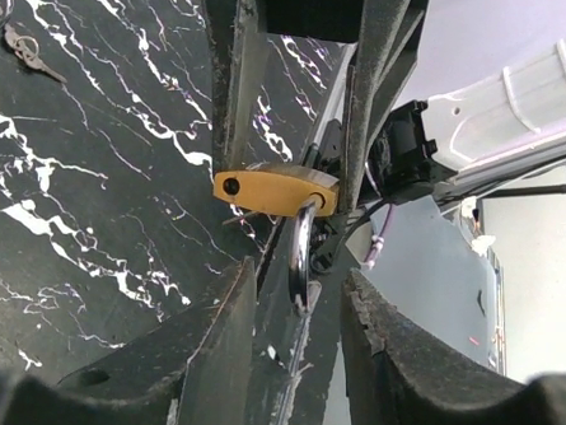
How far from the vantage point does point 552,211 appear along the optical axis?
303.0cm

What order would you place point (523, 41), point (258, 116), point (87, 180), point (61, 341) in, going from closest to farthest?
point (61, 341), point (87, 180), point (258, 116), point (523, 41)

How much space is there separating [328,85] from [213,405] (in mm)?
667

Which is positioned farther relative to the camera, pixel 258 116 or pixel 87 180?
pixel 258 116

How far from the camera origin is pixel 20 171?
1.120 feet

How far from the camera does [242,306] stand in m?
0.120

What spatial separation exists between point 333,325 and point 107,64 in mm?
325

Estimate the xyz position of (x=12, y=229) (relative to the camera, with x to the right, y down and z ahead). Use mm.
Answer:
(-159, 10, 326)

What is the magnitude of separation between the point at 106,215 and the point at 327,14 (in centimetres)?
23.3

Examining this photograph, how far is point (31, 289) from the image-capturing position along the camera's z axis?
0.325 meters

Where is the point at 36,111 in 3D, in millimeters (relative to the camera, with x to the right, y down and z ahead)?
(-161, -66, 362)

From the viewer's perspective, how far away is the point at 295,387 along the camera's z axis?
48.5cm

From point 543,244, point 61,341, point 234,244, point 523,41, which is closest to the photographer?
point 61,341

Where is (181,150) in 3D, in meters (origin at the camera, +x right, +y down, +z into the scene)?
(-0.084, -0.051, 0.461)

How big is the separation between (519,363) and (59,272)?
8.612 ft

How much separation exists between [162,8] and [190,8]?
0.040 meters

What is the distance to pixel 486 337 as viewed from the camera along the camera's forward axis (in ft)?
3.005

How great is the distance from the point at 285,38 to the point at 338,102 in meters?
0.117

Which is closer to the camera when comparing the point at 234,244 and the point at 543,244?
the point at 234,244

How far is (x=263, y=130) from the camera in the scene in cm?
56.8

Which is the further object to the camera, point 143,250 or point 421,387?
point 143,250

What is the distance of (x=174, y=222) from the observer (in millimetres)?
432

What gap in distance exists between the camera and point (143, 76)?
44.9cm
